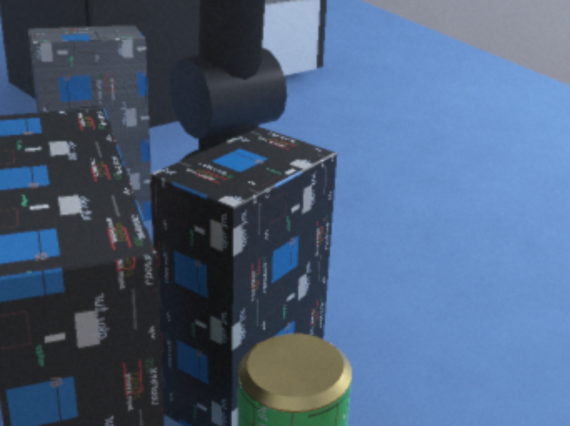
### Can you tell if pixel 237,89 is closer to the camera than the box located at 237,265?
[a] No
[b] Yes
[a] No

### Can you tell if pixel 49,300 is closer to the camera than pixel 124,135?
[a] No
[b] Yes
[b] Yes

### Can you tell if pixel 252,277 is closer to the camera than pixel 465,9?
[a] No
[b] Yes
[b] Yes

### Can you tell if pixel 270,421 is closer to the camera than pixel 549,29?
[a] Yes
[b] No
[a] Yes

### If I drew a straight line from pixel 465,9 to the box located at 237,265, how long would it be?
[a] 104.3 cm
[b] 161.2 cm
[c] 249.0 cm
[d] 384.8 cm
[c] 249.0 cm

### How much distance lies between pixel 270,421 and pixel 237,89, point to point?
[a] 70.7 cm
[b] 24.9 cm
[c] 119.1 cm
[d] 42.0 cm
[d] 42.0 cm

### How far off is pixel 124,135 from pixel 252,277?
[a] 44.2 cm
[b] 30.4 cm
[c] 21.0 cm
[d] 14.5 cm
[b] 30.4 cm

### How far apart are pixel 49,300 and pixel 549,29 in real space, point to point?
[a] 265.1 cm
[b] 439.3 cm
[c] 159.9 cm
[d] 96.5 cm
[a] 265.1 cm

